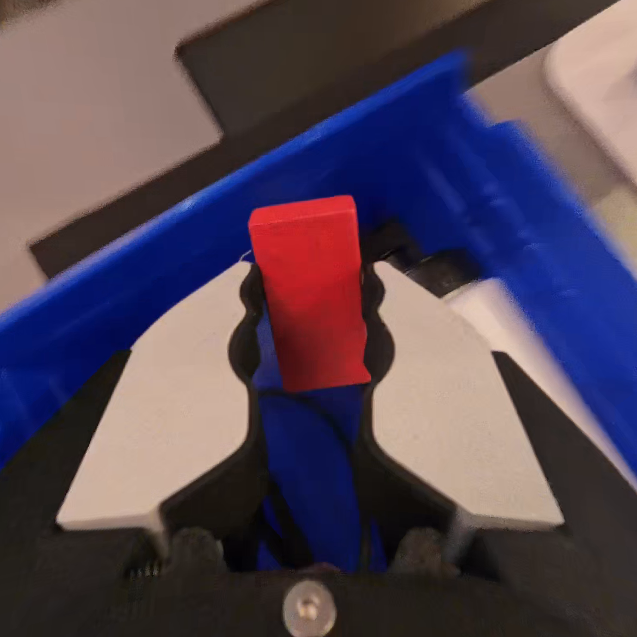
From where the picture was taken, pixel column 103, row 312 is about 16.9 cm away.
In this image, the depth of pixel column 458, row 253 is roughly 18.6 cm.
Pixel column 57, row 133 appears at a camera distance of 25.9 cm.
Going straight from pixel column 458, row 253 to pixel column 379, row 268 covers 8.0 cm.
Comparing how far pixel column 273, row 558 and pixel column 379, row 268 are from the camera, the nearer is pixel column 379, row 268.
